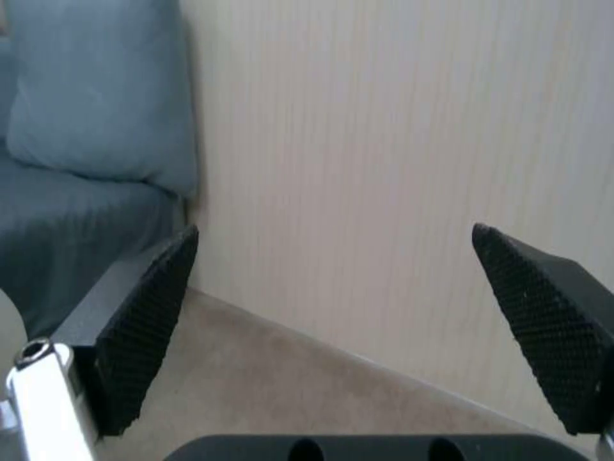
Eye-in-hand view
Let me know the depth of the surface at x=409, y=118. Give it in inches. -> approximately 26.4 in
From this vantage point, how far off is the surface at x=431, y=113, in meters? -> approximately 0.647 m
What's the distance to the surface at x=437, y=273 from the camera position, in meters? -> approximately 0.721 m
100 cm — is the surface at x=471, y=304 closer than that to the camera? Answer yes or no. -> yes
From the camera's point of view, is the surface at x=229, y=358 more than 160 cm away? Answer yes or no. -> no
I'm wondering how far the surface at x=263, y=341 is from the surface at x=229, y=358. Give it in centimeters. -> approximately 10.4 cm
